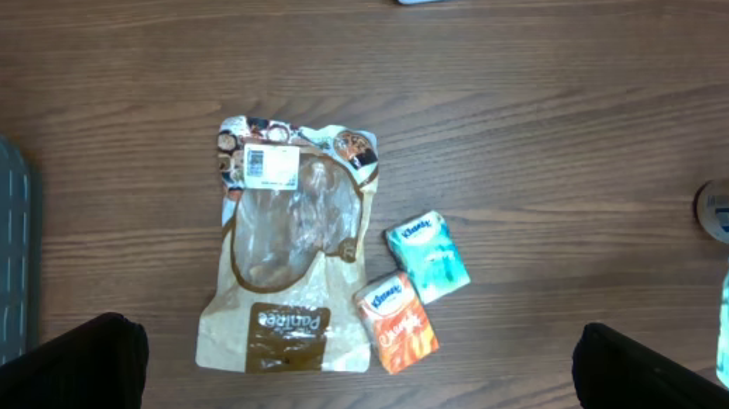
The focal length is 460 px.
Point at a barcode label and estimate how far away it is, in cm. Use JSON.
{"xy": [270, 159], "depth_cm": 41.0}
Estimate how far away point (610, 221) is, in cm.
46.1
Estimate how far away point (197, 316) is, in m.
0.419
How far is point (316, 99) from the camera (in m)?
0.456
